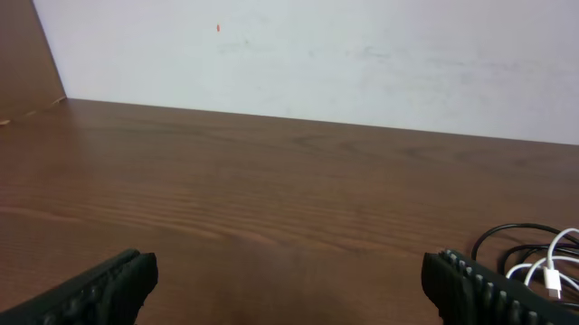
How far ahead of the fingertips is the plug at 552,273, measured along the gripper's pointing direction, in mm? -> 117 millimeters
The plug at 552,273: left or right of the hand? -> right
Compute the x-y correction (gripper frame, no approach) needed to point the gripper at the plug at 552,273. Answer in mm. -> right: 230 millimeters / down: 129 millimeters
